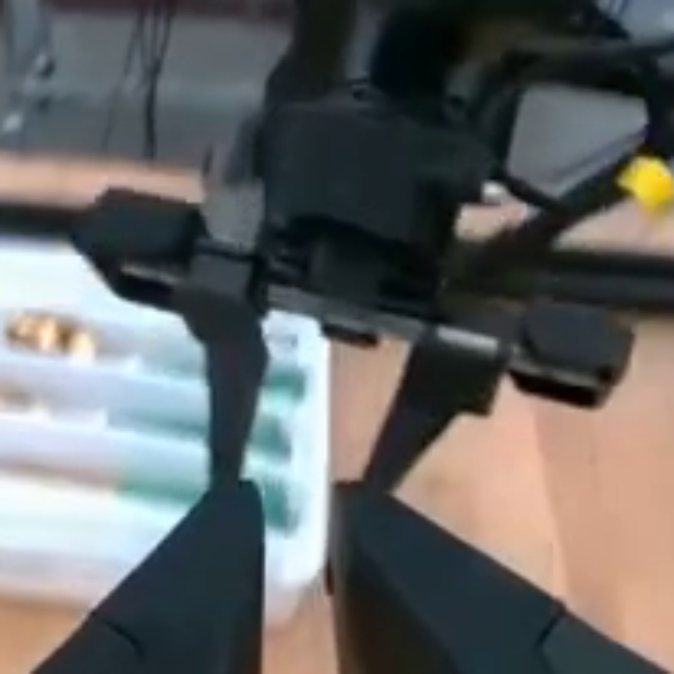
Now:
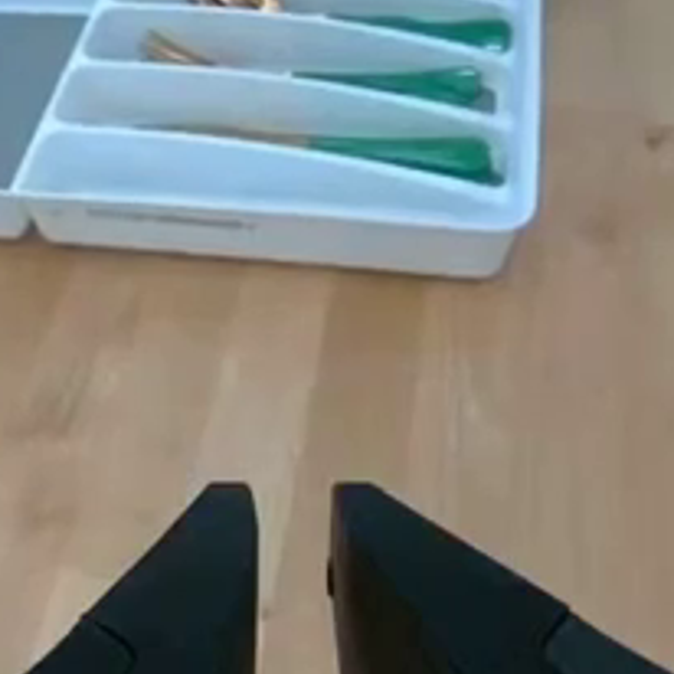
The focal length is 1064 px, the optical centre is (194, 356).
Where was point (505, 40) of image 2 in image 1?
[298, 394]
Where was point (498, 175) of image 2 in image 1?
[292, 523]
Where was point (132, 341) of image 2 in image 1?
out of view
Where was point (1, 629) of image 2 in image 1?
out of view
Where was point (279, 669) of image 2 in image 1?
out of view
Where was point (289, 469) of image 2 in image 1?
out of view
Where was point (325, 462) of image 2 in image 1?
out of view
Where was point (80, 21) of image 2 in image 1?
out of view
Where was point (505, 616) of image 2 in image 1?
on the gripper
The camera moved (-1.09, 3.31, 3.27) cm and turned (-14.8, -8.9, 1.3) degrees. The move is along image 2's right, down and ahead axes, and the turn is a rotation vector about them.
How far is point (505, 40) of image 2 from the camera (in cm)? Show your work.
In image 1: (298, 394)
Lens distortion: small
With the camera's turn undone = (298, 394) rotated by (14.8, 8.9, -1.3) degrees = (472, 107)
Shift in y = 107 - 40 = 67 px
Pixels from centre = 107 - 356 = -249 px
Depth = (focal length * move down - pixels from centre * move ahead) / shift = (1064 * 3.31 - (-249) * 3.27) / 67 = (3521.84 - (-814.23)) / 67 = 4336.07 / 67 = 64.7 cm
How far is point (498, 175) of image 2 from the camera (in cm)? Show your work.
In image 1: (292, 523)
Lens distortion: small
With the camera's turn undone = (292, 523) rotated by (14.8, 8.9, -1.3) degrees = (463, 242)
Shift in y = 242 - 175 = 67 px
Pixels from centre = 242 - 356 = -114 px
Depth = (focal length * move down - pixels from centre * move ahead) / shift = (1064 * 3.31 - (-114) * 3.27) / 67 = (3521.84 - (-372.78)) / 67 = 3894.62 / 67 = 58.1 cm
